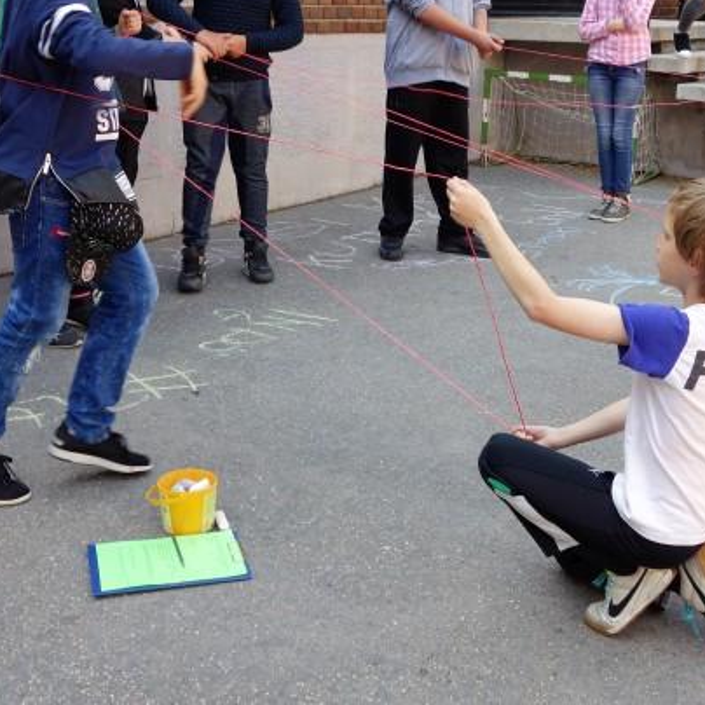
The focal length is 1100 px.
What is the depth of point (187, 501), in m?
2.95
